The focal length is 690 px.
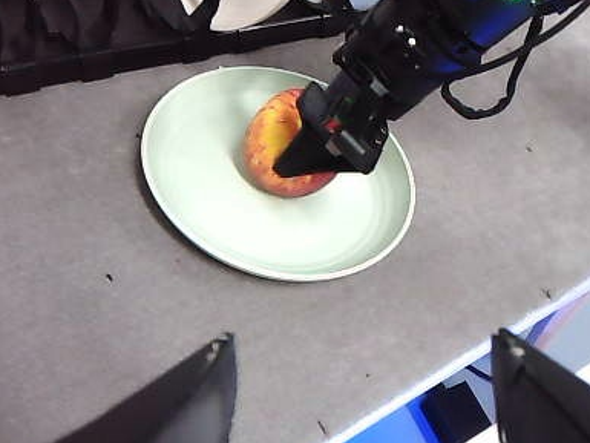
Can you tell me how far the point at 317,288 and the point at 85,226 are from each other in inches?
6.10

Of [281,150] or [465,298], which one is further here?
[465,298]

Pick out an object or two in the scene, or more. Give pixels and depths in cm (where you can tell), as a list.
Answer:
- apple [281,141]: 46.2 cm
- rack [49,16]

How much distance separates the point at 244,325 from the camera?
44.4 cm

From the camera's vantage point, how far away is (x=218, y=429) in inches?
4.63

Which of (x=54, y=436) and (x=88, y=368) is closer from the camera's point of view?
(x=54, y=436)

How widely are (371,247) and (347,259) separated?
20 mm

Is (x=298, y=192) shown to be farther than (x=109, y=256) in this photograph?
Yes

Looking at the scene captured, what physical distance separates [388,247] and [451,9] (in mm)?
175

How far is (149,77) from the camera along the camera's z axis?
1.820ft

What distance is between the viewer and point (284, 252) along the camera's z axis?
0.479 m

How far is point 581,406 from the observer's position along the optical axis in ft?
0.310

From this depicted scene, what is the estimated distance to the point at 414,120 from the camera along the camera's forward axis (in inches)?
23.93

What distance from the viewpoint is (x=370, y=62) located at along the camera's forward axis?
1.334ft

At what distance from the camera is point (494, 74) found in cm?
68.2

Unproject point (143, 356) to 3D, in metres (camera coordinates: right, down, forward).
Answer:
(-0.087, 0.078, 0.416)

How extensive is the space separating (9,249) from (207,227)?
0.118 metres

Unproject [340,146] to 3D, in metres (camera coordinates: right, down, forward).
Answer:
(0.029, -0.047, 0.434)
